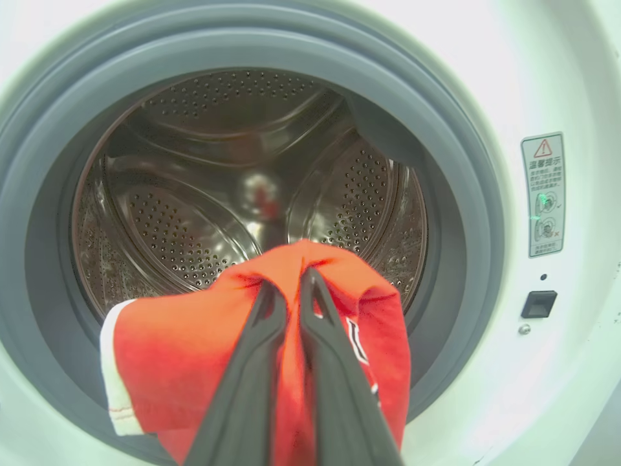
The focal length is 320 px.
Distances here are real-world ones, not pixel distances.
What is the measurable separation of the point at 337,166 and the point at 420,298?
0.308 meters

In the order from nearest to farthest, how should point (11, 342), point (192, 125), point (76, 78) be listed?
1. point (76, 78)
2. point (11, 342)
3. point (192, 125)

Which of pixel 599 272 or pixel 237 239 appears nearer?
pixel 599 272

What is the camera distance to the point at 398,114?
17.1 cm

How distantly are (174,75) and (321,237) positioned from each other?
17.18 inches

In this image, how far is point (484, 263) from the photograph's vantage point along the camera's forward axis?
21.0cm

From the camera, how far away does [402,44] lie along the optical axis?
161 millimetres

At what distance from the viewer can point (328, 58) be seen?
15.5 centimetres

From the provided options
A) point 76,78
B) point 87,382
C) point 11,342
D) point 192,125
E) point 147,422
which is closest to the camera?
point 147,422

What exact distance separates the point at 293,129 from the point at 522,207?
35.8cm

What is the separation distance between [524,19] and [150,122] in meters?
0.465

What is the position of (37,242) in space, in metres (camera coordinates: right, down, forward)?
(-0.163, 0.005, 0.176)

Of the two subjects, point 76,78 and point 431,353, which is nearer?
point 76,78

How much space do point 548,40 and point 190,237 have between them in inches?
20.50

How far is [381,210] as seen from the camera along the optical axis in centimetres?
56.7

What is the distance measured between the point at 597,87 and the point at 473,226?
96 millimetres

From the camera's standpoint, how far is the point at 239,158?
1.657 ft

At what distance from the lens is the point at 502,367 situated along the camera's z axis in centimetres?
25.2

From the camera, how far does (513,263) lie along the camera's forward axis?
0.218 m

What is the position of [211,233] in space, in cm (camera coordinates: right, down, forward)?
(-17.5, 0.3, 54.9)

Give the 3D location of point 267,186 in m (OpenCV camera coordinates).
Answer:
(-0.072, -0.076, 0.530)

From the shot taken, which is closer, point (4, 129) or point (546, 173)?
point (4, 129)

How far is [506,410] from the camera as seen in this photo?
0.860 feet
